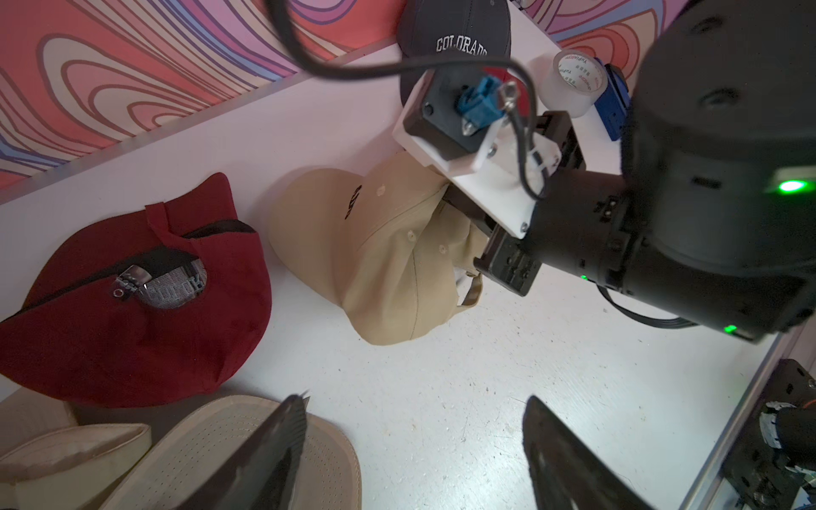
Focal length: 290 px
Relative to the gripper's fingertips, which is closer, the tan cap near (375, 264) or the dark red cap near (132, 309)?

tan cap

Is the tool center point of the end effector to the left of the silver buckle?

No.

